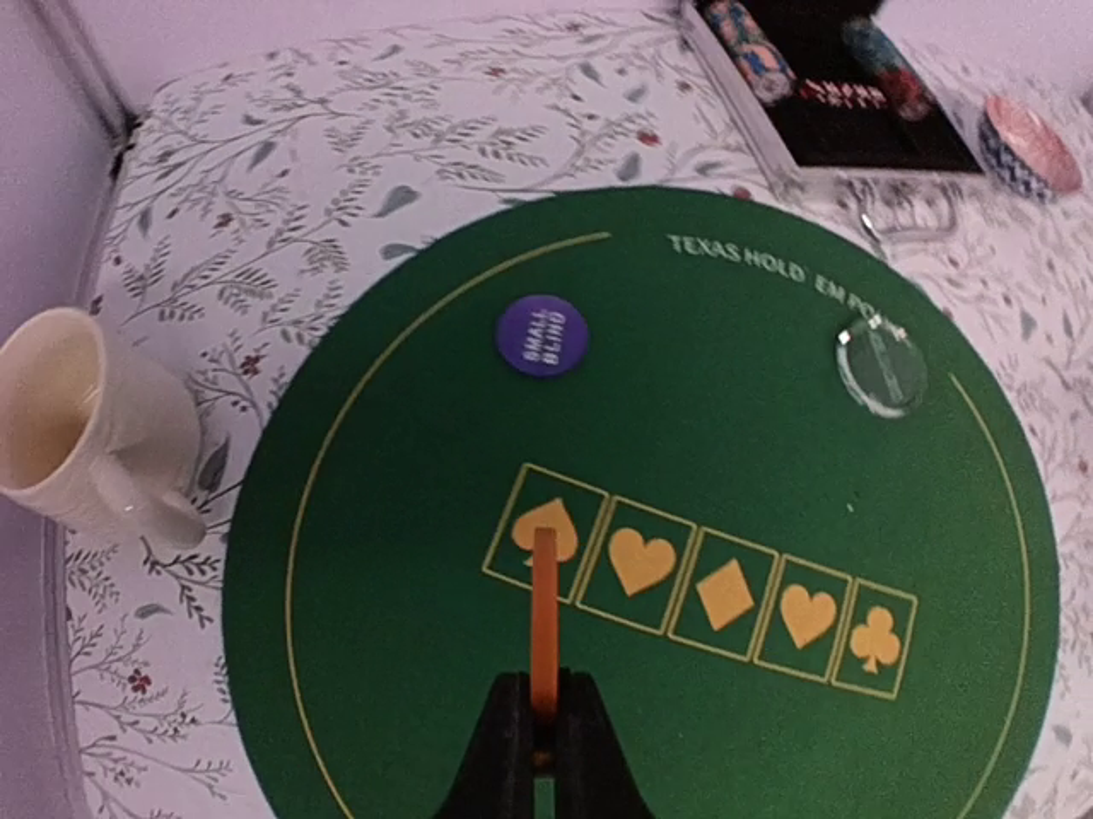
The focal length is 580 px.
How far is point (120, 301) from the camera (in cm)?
30.3
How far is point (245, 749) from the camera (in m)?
0.217
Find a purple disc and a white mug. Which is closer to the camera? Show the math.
Purple disc: at (540, 328), depth ≈ 29.9 cm
White mug: at (99, 434), depth ≈ 19.3 cm
Comparison: 19.3 < 29.9
Closer to the camera: white mug
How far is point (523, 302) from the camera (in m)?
0.304
